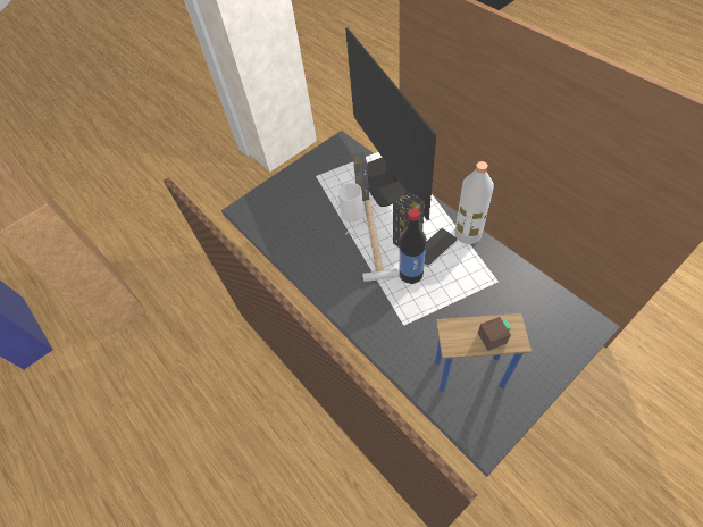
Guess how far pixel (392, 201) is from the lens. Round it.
6 ft.

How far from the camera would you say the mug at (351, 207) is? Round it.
5 ft.

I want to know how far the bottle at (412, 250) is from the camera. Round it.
4 ft.

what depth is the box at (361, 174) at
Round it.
5 ft.

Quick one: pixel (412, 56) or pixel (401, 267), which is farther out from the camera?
Pixel (412, 56).

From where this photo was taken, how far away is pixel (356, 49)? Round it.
5 ft.

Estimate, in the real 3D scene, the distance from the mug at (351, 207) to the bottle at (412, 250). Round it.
1 ft.

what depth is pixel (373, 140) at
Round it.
6 ft.

